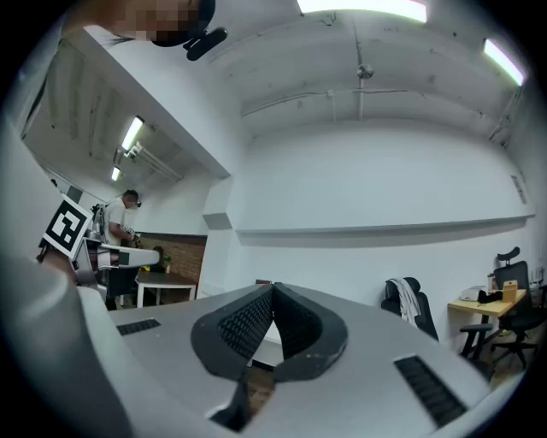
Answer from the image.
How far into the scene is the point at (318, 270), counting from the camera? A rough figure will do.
~109 centimeters.

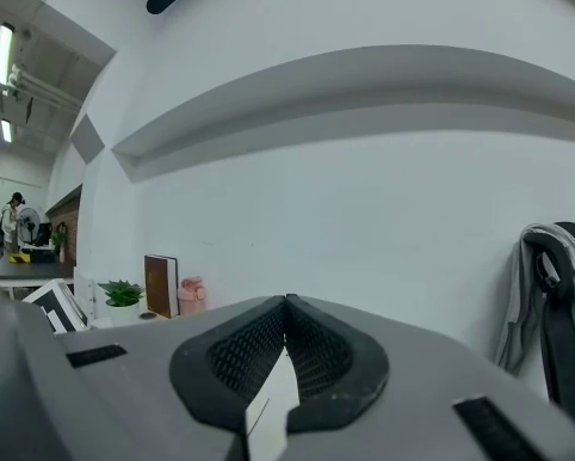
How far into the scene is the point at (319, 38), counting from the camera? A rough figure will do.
~30 centimeters.

